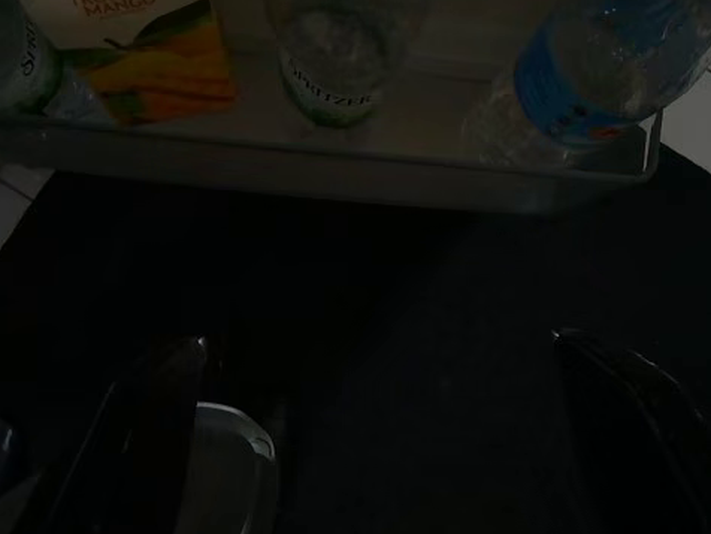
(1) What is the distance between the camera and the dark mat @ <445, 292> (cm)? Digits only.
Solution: 63.1
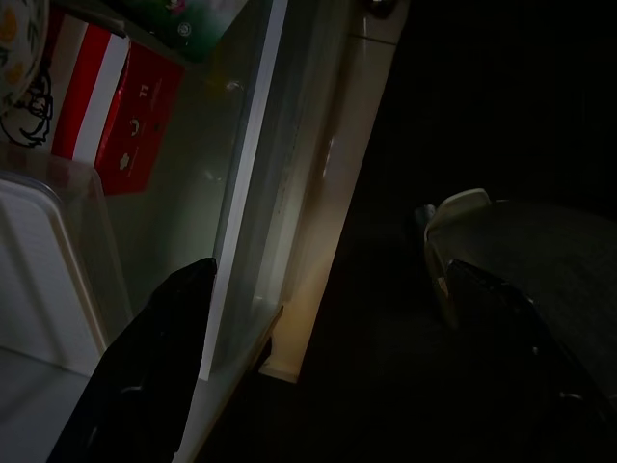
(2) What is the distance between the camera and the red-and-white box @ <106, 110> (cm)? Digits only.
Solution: 23.4
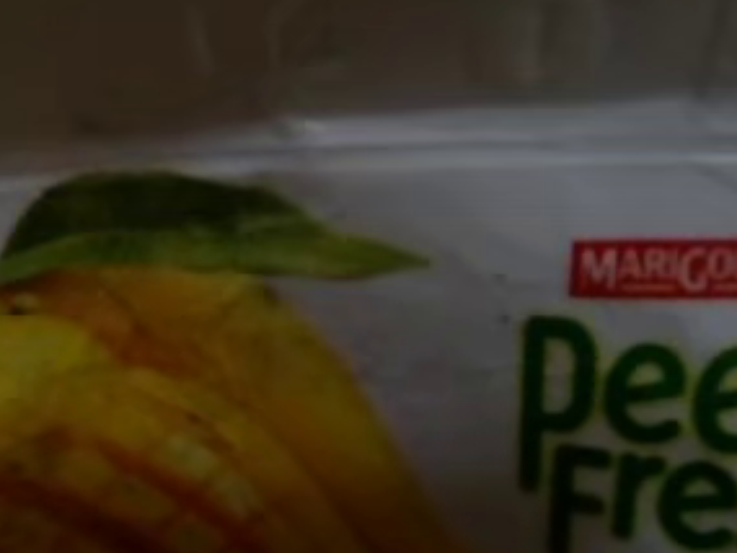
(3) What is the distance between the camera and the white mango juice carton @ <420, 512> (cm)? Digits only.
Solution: 6.2
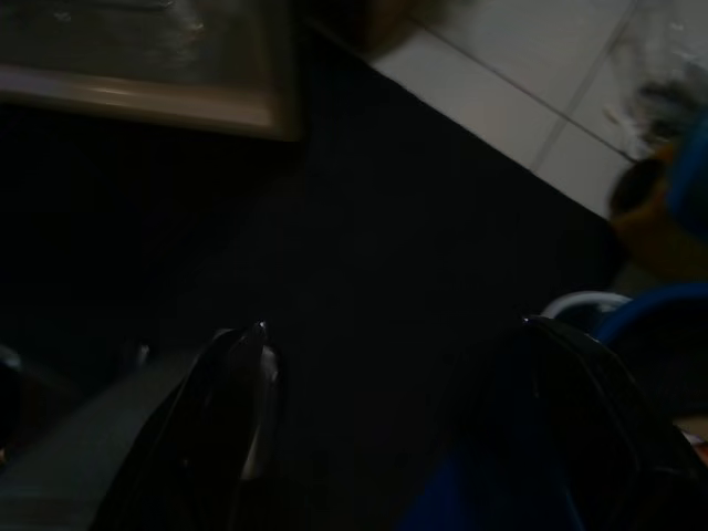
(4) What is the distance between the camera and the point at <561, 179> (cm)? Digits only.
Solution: 70.7
